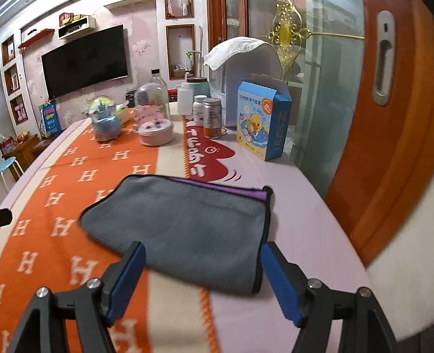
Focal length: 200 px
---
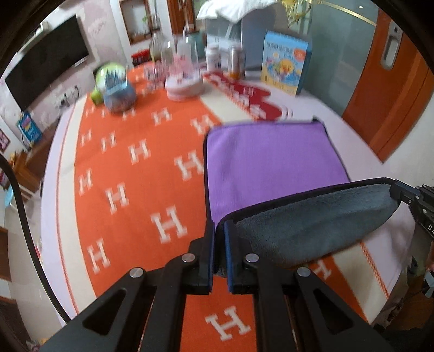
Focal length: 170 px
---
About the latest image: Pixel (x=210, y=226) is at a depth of 11 centimeters.
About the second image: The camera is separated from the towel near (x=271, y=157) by 29 centimeters.
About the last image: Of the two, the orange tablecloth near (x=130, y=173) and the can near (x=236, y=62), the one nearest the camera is the orange tablecloth.
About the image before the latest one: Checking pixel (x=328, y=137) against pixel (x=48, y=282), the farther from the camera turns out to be pixel (x=328, y=137).
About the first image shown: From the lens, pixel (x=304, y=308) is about 6 centimeters away.
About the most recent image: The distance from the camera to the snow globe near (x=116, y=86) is 35 centimeters.
